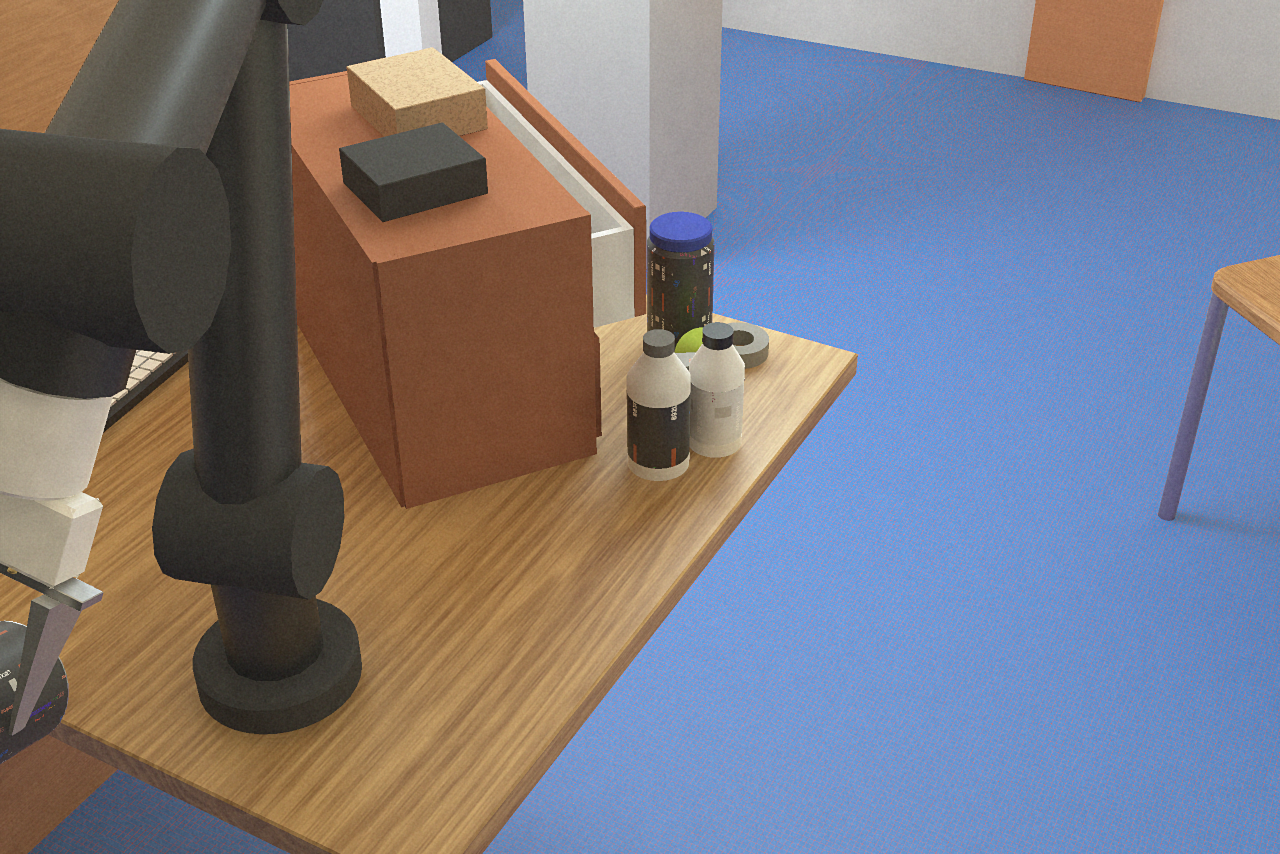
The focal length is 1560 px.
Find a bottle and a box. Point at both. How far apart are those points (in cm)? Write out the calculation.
Bottle: pixel (658, 410), depth ≈ 147.5 cm
Box: pixel (413, 171), depth ≈ 139.3 cm
Offset across the image ≈ 30.6 cm
Depth offset = 147.5 − 139.3 = 8.2 cm
Total distance = √(offset across the image² + depth offset²) = √(30.6² + 8.2²) = 31.7 cm
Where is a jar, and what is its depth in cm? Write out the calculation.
Pixel: (680, 273)
Edges: (681, 212), (681, 338)
Size in the image = 338 − 212 = 126 px
Real size ≈ 13.5 cm
Distance = focal length × real size / size in the image = 1560 × 13.5 / 126 = 167.1 cm
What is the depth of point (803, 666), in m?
2.31
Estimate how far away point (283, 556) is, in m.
1.16
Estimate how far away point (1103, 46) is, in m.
3.89
